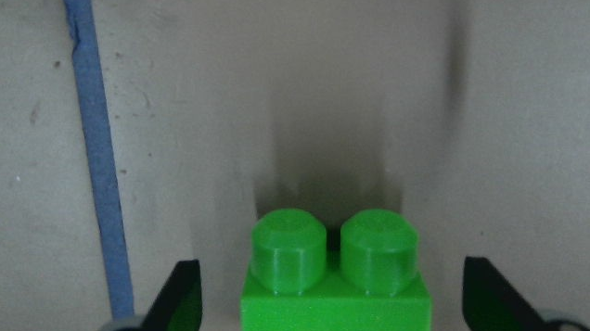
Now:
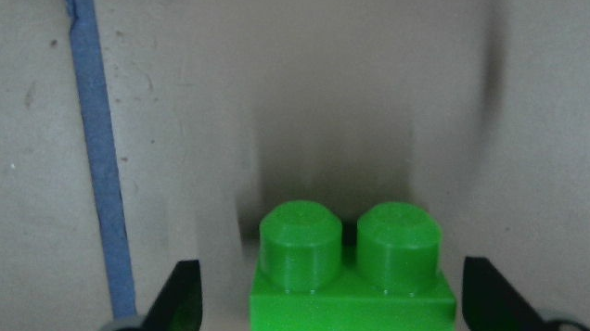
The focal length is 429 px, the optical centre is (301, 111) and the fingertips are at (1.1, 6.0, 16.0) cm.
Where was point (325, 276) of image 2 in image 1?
[311, 278]
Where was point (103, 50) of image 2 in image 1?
[103, 71]
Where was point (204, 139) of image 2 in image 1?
[198, 152]
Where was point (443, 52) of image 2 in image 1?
[413, 65]
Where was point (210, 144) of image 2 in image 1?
[203, 156]
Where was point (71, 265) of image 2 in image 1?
[73, 272]
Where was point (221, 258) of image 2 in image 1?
[214, 263]
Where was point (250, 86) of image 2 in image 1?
[240, 102]
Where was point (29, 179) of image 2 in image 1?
[33, 191]
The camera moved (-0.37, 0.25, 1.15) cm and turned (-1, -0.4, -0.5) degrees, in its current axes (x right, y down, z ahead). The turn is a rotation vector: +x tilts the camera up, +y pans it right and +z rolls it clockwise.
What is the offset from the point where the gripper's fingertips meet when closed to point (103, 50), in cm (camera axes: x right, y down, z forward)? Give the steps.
Same point in image 1: (103, 71)
Lens distortion: small
Corrected for the turn = (103, 71) rotated by (1, 0.4, 0.5) degrees = (107, 62)
Disparity in y = 62 - 50 = 12 px
Pixels from centre = 62 - 111 = -49 px
Depth = (focal length × move down - pixels from centre × move ahead) / disparity = (429 × 0.25 - (-49) × 1.15) / 12 = (107.25 - (-56.35)) / 12 = 163.6 / 12 = 13.6 cm
Right of the camera = (x - centre x) × depth / focal length = (103 - 301) × 13.6 / 429 = -6.3 cm
Down from the camera = (y - centre y) × depth / focal length = (50 - 111) × 13.6 / 429 = -1.9 cm
Offset = (right, down, depth) - fingertips = (-6.3, -1.9, 13.6) - (1.1, 6.0, 16.0) = (-7.4, -7.9, -2.4) cm
Would the fingertips close on that exact spot? no
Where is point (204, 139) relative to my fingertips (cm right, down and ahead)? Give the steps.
Same point in image 1: (198, 152)
Lens distortion: small
Corrected for the turn = (198, 152) rotated by (1, 0.4, 0.5) degrees = (201, 144)
Disparity in y = 144 - 139 = 5 px, too small to triangulate
Depth ≈ 15.2 cm
Right of the camera = (x - centre x) × depth / focal length = (204 - 301) × 15.2 / 429 = -3.4 cm
Down from the camera = (y - centre y) × depth / focal length = (139 - 111) × 15.2 / 429 = 1.0 cm
Offset = (right, down, depth) - fingertips = (-3.4, 1.0, 15.2) - (1.1, 6.0, 16.0) = (-4.5, -5.0, -0.8) cm
Would the fingertips close on that exact spot? no
